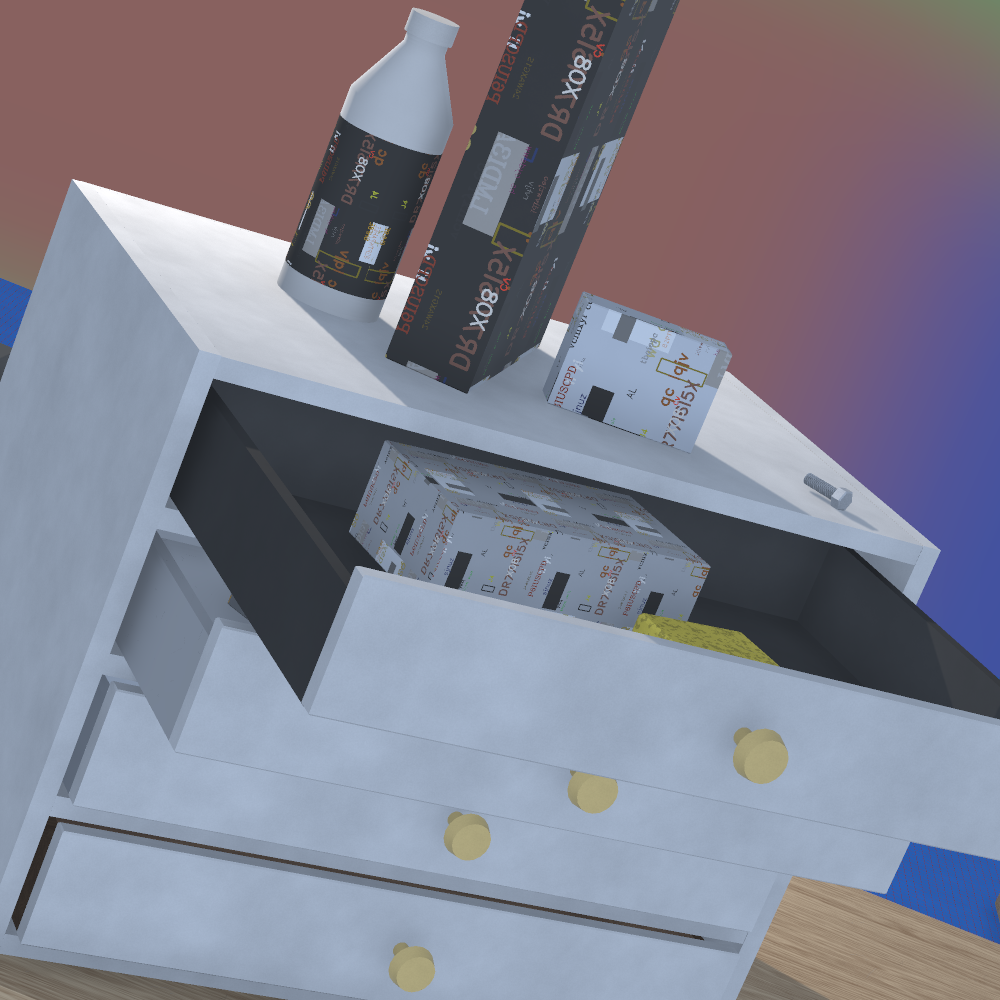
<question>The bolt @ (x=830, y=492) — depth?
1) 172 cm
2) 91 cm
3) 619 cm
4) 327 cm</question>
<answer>1</answer>
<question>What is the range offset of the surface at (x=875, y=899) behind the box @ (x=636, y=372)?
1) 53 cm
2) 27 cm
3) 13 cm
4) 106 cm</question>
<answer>1</answer>
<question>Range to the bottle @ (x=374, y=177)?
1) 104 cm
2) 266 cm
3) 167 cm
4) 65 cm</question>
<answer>3</answer>
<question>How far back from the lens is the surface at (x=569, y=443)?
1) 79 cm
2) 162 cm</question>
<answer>2</answer>
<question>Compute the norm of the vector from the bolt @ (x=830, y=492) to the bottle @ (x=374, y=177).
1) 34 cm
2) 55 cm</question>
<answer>1</answer>
